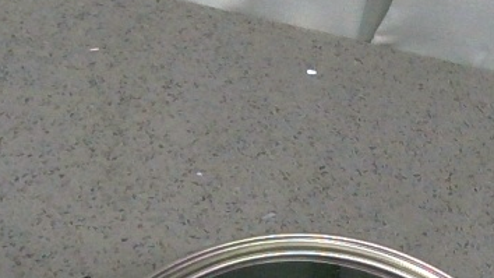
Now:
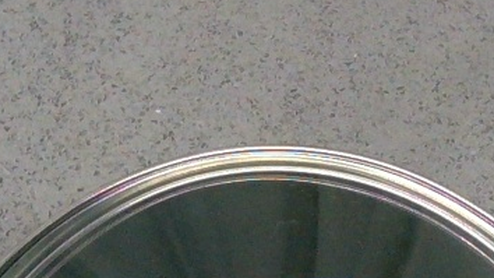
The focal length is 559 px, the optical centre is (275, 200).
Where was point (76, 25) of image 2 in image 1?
[130, 87]
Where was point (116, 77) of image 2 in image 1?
[163, 138]
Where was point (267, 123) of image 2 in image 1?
[296, 195]
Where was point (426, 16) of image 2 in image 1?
[443, 111]
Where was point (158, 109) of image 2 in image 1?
[199, 172]
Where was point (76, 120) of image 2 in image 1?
[124, 175]
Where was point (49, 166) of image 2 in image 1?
[97, 215]
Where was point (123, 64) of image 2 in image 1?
[170, 127]
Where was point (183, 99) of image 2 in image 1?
[222, 166]
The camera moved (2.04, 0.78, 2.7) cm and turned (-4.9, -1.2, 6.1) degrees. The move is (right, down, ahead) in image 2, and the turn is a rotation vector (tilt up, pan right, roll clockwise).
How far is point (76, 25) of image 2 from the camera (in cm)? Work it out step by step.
In image 1: (130, 87)
Lens distortion: small
Without the rotation = (130, 87) rotated by (4.9, 1.2, -6.1) degrees = (126, 53)
Disparity in x = 126 - 76 = 50 px
Pixels from centre = 126 - 275 = -149 px
Depth = (focal length · move right - pixels from centre · move ahead) / disparity = (559 · 2.04 - (-149) · 2.7) / 50 = (1140.36 - (-402.3)) / 50 = 1542.66 / 50 = 30.9 cm
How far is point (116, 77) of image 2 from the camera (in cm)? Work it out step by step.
In image 1: (163, 138)
Lens distortion: small
Without the rotation = (163, 138) rotated by (4.9, 1.2, -6.1) degrees = (165, 101)
Disparity in x = 165 - 116 = 49 px
Pixels from centre = 165 - 275 = -110 px
Depth = (focal length · move right - pixels from centre · move ahead) / disparity = (559 · 2.04 - (-110) · 2.7) / 49 = (1140.36 - (-297)) / 49 = 1437.36 / 49 = 29.3 cm
